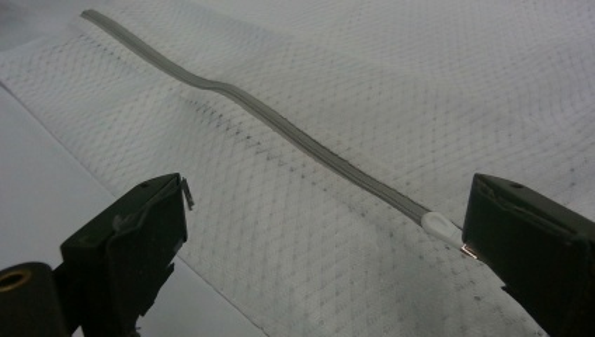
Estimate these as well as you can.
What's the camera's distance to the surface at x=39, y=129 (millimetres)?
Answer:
211 mm
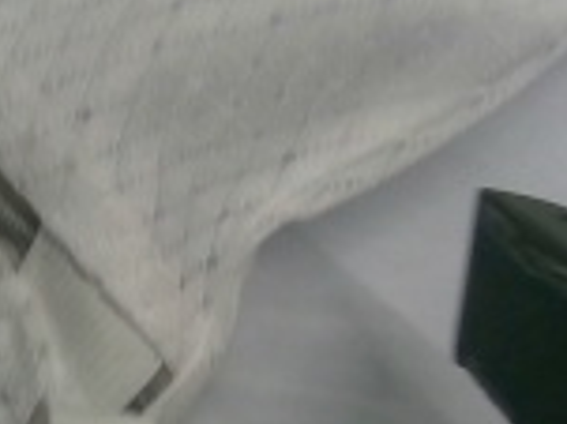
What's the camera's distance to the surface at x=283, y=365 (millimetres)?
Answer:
134 mm
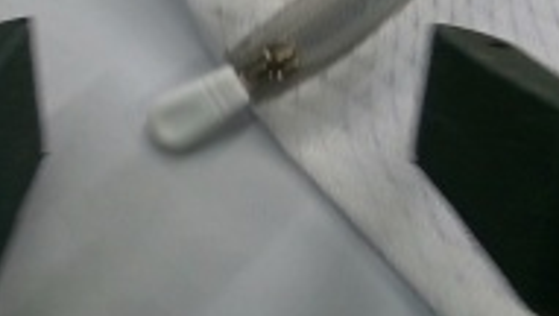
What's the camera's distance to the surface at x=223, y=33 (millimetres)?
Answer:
127 mm
